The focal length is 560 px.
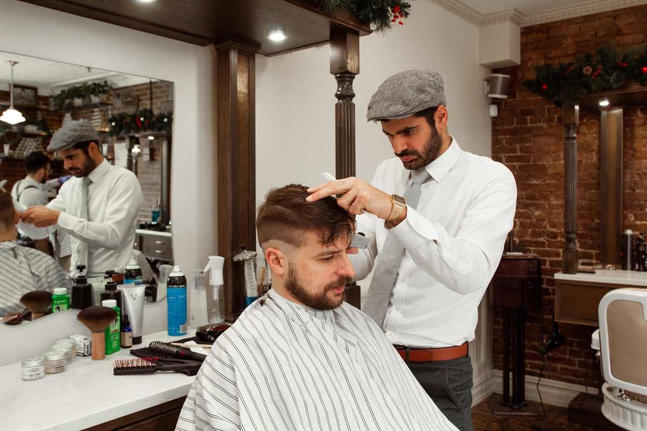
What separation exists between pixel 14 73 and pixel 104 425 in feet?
3.76

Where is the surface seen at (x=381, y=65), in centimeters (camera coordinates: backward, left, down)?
(-345, -36, -92)

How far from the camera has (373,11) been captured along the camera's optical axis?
223cm

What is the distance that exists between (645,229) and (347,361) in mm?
3589

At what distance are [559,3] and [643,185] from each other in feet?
4.95

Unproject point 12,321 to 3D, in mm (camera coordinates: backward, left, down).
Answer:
(-1821, 1015, 345)

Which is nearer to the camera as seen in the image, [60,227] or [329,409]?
[329,409]

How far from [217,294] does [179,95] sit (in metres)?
0.83

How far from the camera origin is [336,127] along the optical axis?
229cm

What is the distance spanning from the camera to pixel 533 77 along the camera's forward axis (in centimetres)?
451

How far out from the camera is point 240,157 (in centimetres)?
236

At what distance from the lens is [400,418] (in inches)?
55.2

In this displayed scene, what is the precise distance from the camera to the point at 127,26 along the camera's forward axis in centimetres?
208

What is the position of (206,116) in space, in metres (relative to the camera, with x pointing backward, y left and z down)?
(-2.39, 0.50, -0.42)

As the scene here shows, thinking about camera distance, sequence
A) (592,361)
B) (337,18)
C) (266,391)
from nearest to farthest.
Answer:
(266,391), (337,18), (592,361)

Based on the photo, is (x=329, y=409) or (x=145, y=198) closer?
(x=329, y=409)

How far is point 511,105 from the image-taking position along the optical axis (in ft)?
15.4

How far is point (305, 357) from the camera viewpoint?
4.56 ft

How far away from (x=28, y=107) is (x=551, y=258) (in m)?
3.96

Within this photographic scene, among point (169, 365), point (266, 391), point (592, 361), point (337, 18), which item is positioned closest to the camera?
point (266, 391)

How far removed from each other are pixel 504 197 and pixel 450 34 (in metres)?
2.76

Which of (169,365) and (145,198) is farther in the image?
(145,198)

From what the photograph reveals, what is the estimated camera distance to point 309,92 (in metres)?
2.89
